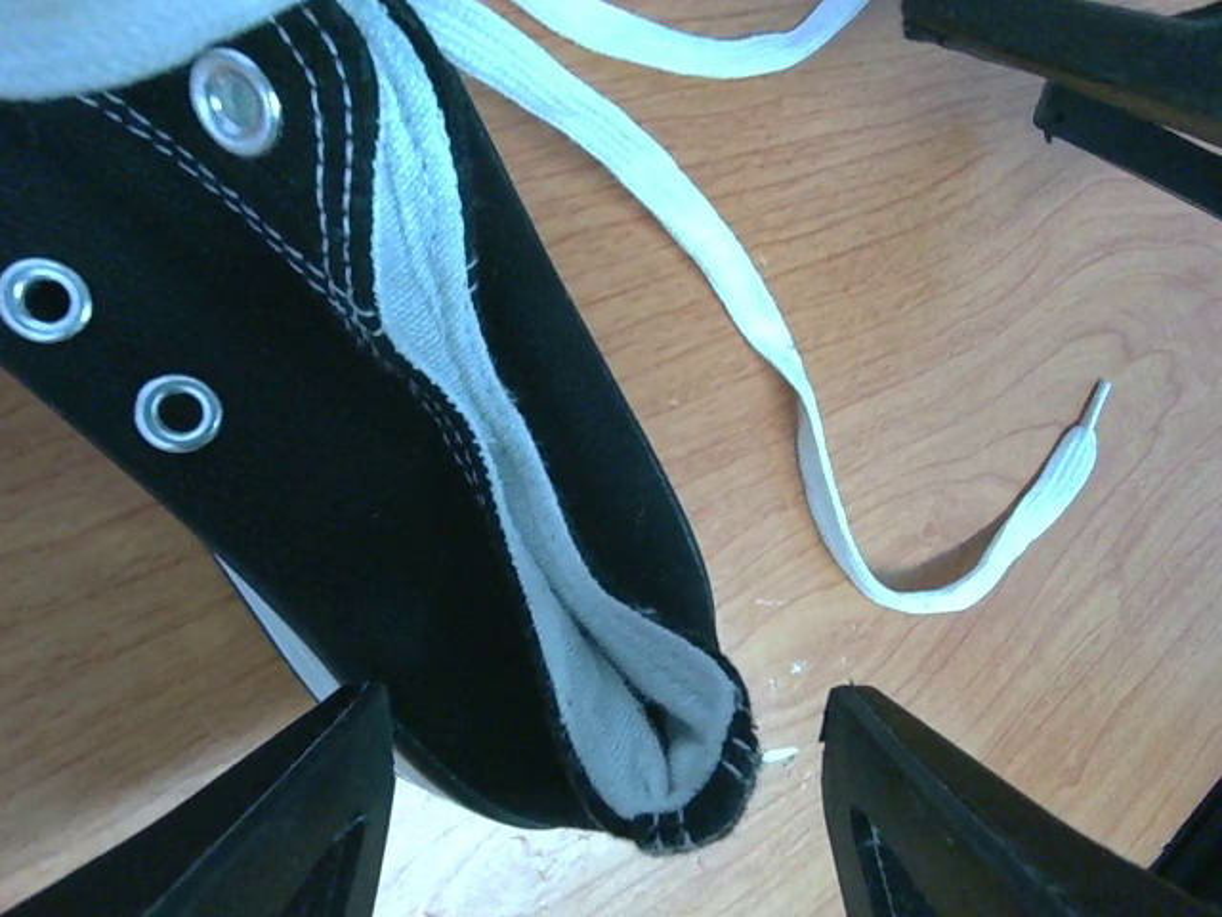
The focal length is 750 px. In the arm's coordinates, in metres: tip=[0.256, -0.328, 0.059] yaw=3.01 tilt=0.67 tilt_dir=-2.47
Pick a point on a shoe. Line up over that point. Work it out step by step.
Shoe: pixel (384, 480)
Spot straight below the gripper: (609, 731)
Offset right in the picture ≈ -0.025 m
Offset up in the picture ≈ 0.032 m
Picture right, in the arm's axes = (cos(yaw), sin(yaw)) = (cos(3.01), sin(3.01)) = (-0.991, 0.131)
Picture up, in the arm's axes = (-sin(yaw), cos(yaw)) = (-0.131, -0.991)
Move = offset right * picture right + offset up * picture up = -0.025 * (-0.991, 0.131) + 0.032 * (-0.131, -0.991) = (0.021, -0.035) m
Goal = tip + move = (0.256, -0.328) + (0.021, -0.035) = (0.277, -0.363) m
Distance to move = sqrt(0.021^2 + (-0.035)^2) = 0.041 m
Lined up before the move (within 0.02 m)? 0.041 >= 0.02, so no
